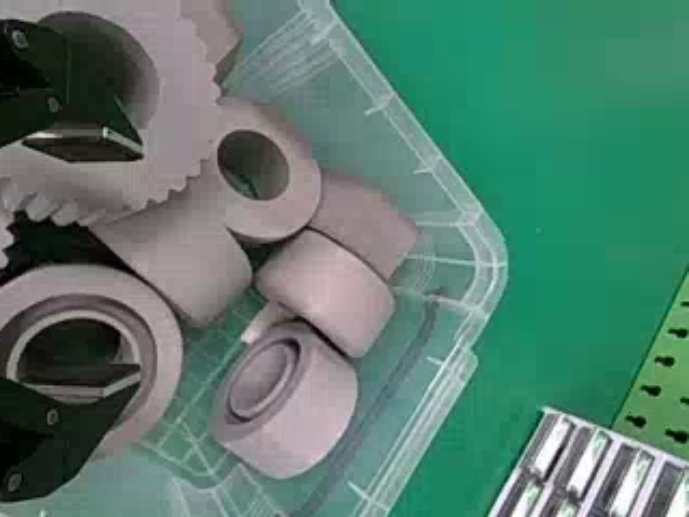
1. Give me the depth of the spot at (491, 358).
52.2 centimetres
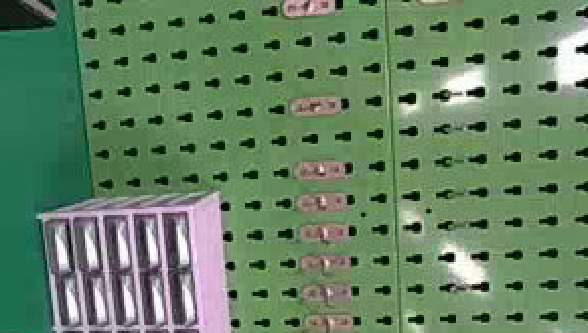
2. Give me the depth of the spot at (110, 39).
69.9 centimetres
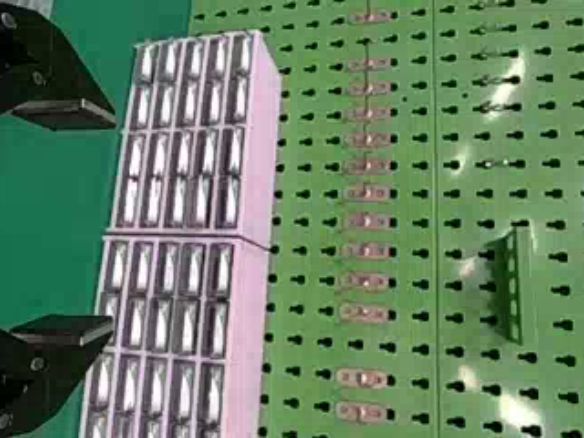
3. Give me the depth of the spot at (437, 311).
61.7 centimetres
